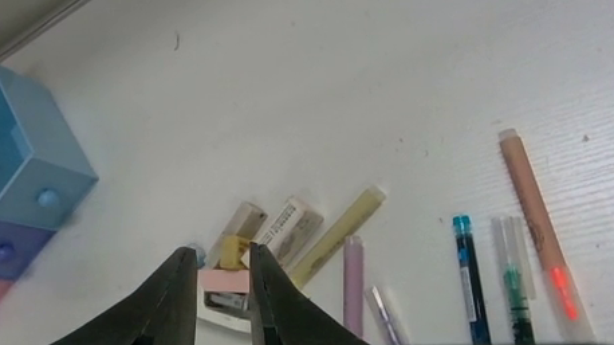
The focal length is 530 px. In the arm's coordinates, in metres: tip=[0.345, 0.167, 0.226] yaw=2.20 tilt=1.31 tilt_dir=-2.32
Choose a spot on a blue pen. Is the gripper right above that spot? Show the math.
Blue pen: pixel (475, 306)
Spot straight below the gripper: (436, 326)
Gap right in the image ~ 0.024 m
Gap up in the image ~ 0.007 m
Image right, in the arm's axes = (cos(yaw), sin(yaw)) = (cos(2.20), sin(2.20)) = (-0.589, 0.808)
Image up, in the arm's axes = (-sin(yaw), cos(yaw)) = (-0.808, -0.589)
Move = gap right * image right + gap up * image up = 0.024 * (-0.589, 0.808) + 0.007 * (-0.808, -0.589) = (-0.020, 0.015) m
New position = tip + move = (0.345, 0.167) + (-0.020, 0.015) = (0.325, 0.182) m
Distance to move = sqrt((-0.020)**2 + 0.015**2) = 0.025 m
Lined up (within 0.02 m)? 0.025 >= 0.02, so no
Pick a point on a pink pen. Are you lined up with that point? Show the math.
Pink pen: pixel (353, 249)
Spot straight below the gripper: (436, 326)
Gap right in the image ~ -0.042 m
Gap up in the image ~ 0.051 m
Image right, in the arm's axes = (cos(yaw), sin(yaw)) = (cos(2.20), sin(2.20)) = (-0.589, 0.808)
Image up, in the arm's axes = (-sin(yaw), cos(yaw)) = (-0.808, -0.589)
Move = gap right * image right + gap up * image up = -0.042 * (-0.589, 0.808) + 0.051 * (-0.808, -0.589) = (-0.016, -0.064) m
New position = tip + move = (0.345, 0.167) + (-0.016, -0.064) = (0.329, 0.103) m
Distance to move = sqrt((-0.016)**2 + (-0.064)**2) = 0.066 m
Lined up (within 0.02 m)? 0.066 >= 0.02, so no
